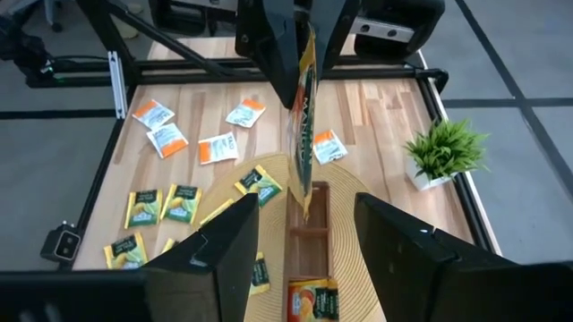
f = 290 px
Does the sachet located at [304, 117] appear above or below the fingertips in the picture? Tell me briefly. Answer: The sachet located at [304, 117] appears above the fingertips in the picture.
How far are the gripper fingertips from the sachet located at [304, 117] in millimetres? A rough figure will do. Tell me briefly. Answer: 39 millimetres.
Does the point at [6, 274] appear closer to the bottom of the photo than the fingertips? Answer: Yes.
